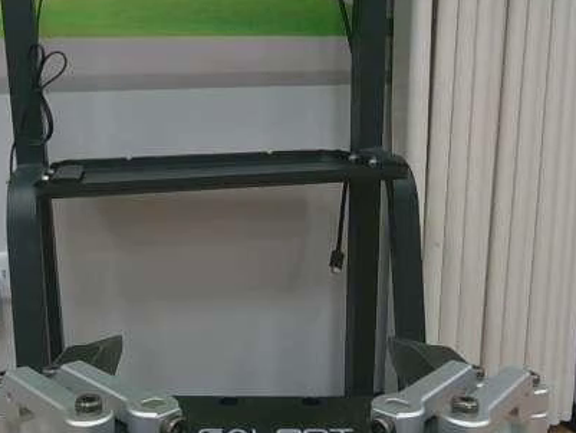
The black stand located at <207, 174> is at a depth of 27.3 inches.
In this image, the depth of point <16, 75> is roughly 29.0 inches.
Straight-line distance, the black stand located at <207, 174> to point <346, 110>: 17.4 inches.
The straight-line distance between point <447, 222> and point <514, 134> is 7.5 inches.
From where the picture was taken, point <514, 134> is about 39.8 inches away.
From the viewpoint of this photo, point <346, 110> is 41.6 inches away.
